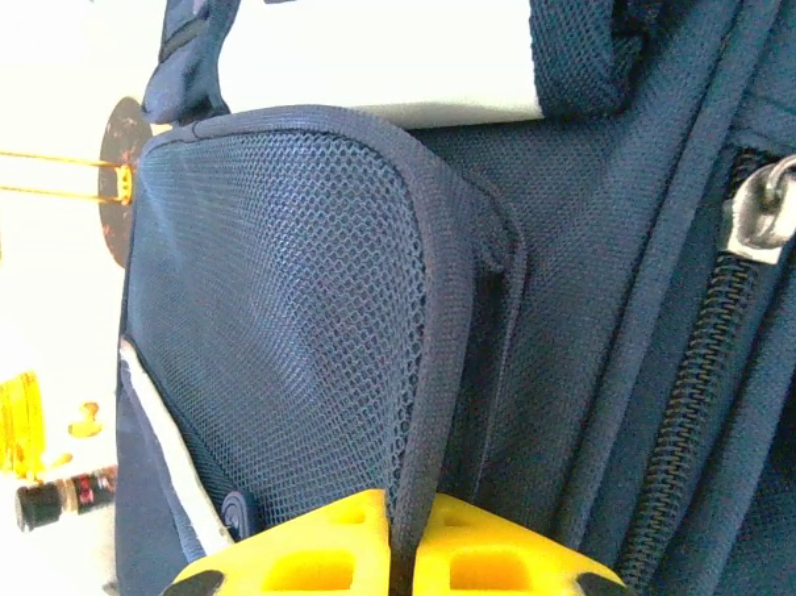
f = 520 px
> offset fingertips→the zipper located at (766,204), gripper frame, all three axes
5.5 cm to the right, 5.5 cm up and 1.0 cm forward
